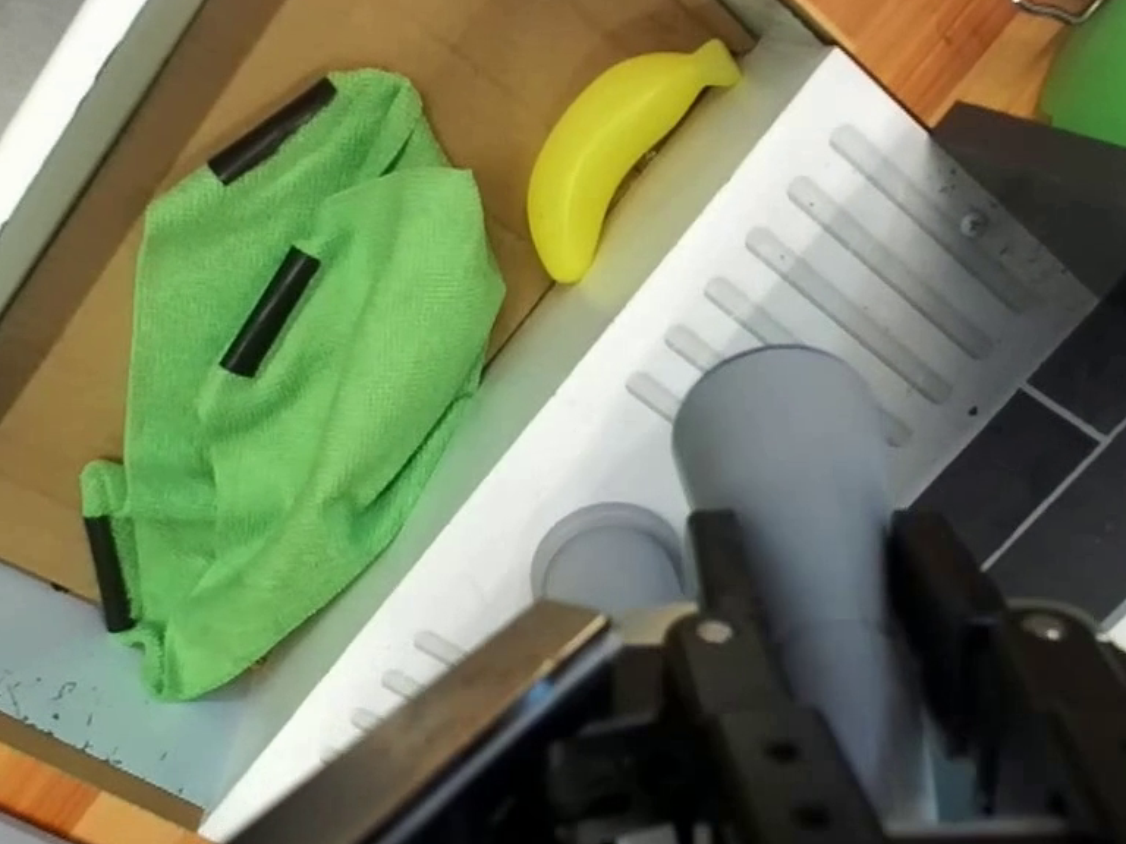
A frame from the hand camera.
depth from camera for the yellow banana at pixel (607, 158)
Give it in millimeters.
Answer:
371 millimeters
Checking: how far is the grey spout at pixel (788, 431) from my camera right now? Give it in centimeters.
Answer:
17.2 centimeters
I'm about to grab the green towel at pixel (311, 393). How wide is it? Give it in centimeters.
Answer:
11.4 centimeters
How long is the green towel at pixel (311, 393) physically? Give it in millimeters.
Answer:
225 millimeters
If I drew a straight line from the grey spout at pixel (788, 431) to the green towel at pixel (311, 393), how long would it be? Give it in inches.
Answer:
9.6 inches
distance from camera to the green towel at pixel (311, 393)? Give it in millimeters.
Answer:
371 millimeters
